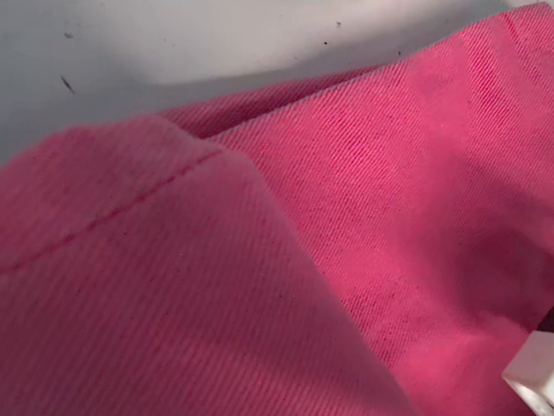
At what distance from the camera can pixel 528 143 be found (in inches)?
7.89

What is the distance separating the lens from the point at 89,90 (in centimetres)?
15.4

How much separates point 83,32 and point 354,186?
9.1cm

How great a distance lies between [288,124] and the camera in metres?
0.16

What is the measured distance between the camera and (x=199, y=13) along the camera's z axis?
0.557ft

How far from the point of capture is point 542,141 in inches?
8.05

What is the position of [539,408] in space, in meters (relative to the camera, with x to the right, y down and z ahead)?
(0.074, 0.054, 0.117)

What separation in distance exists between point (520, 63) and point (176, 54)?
5.74 inches

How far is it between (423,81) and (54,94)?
122 mm

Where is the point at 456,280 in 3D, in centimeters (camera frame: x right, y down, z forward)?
(7.5, 2.9, 18.3)

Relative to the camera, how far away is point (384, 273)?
17.0cm

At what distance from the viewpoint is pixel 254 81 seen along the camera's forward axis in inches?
6.95

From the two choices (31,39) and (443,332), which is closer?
(31,39)

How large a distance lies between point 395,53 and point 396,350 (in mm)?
122

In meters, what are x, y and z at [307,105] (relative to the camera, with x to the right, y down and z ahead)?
(0.011, -0.032, 0.161)

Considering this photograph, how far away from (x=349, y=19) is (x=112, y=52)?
3.61 inches

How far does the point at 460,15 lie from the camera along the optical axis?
230mm

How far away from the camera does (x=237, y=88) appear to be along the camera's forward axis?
0.17 meters

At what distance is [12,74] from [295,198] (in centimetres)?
8.1
